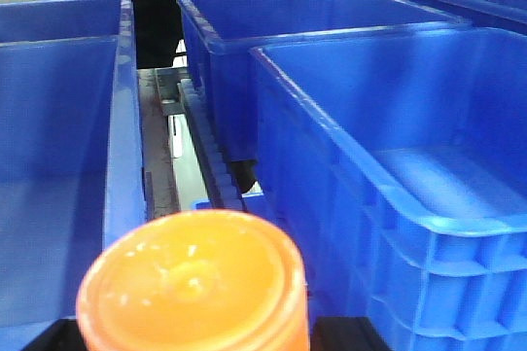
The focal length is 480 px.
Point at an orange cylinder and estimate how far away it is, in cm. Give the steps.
Location: (197, 302)
Edges: (85, 341), (309, 336)
Size in the image = sqrt((309 - 85)^2 + (341 - 336)^2) = 224 px
Physical size: about 4.2 cm
Distance from the camera = focal length * physical size / size in the image = 480 * 4.2 / 224 = 9.0 cm
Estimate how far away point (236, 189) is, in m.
0.586
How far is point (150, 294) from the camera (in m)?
0.092
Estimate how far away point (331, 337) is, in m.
0.097
